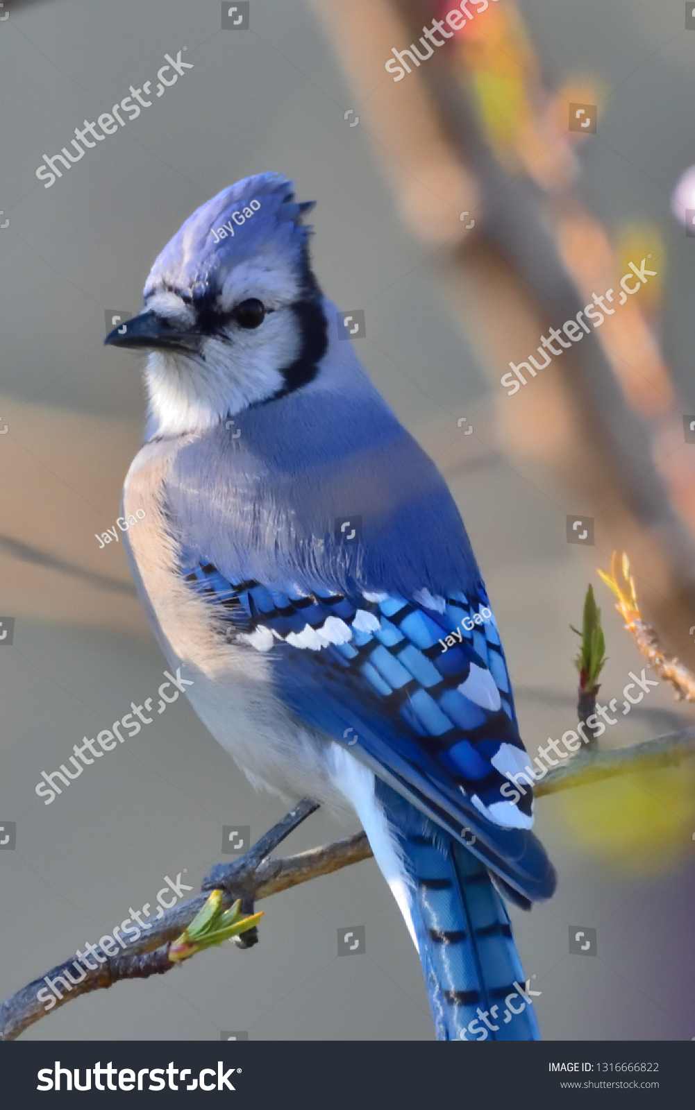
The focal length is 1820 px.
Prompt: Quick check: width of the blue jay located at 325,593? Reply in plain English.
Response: Maybe 7.7 centimeters.

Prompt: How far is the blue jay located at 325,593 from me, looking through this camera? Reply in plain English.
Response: It's roughly 42.8 centimeters from the lens.

